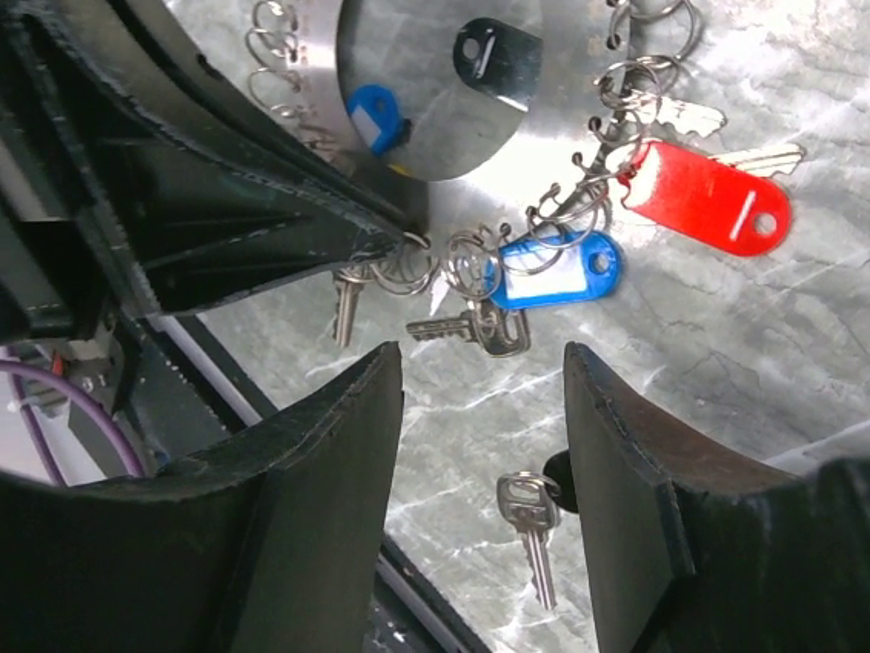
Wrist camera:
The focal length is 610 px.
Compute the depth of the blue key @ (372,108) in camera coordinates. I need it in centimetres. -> Roughly 22.3 centimetres
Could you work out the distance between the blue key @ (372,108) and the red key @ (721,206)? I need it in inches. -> Roughly 5.1 inches
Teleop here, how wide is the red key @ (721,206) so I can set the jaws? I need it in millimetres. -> Roughly 21 millimetres
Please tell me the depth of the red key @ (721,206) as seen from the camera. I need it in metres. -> Roughly 0.165 metres
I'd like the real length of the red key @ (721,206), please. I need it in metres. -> Roughly 0.046 metres
